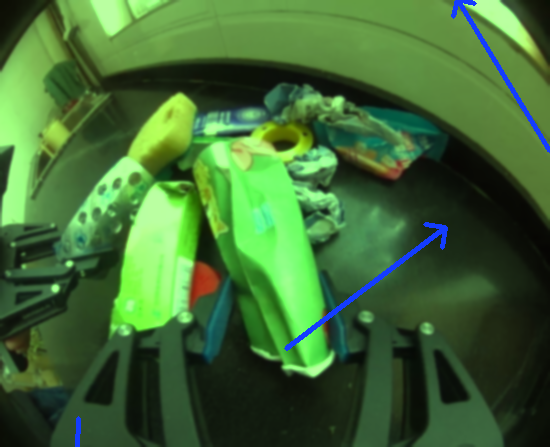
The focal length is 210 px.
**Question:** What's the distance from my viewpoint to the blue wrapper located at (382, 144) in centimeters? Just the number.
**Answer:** 16.4

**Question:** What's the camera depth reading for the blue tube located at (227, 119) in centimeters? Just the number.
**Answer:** 19.4

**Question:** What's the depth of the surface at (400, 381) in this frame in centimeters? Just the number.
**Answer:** 10.1

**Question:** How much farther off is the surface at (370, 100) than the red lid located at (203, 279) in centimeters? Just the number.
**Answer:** 4.3

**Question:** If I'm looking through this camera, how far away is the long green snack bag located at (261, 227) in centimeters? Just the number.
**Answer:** 9.8

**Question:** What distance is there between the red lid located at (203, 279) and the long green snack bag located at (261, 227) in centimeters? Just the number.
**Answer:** 6.3

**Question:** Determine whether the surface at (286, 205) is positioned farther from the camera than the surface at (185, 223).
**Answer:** no

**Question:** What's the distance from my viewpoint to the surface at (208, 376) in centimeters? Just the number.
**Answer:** 11.8

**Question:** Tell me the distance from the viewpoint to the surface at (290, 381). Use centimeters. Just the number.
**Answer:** 11.3

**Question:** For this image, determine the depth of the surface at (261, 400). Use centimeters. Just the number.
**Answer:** 10.9

